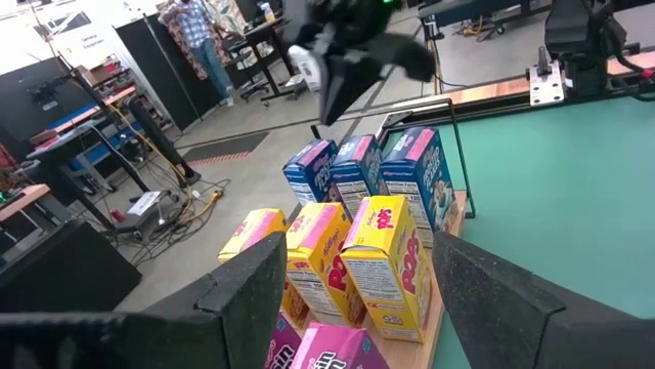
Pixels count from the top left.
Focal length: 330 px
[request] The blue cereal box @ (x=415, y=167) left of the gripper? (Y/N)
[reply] N
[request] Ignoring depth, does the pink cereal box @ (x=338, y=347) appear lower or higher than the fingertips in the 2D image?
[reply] In the 2D image, the pink cereal box @ (x=338, y=347) appears lower than the fingertips.
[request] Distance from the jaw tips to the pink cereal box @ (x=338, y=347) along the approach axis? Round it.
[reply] Close to 5 centimeters.
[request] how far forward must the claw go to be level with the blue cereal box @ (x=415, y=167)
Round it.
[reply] Estimated 22 centimeters.
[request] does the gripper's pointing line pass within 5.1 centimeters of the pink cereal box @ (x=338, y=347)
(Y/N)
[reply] N
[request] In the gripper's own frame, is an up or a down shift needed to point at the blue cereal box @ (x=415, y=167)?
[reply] The gripper should go down.
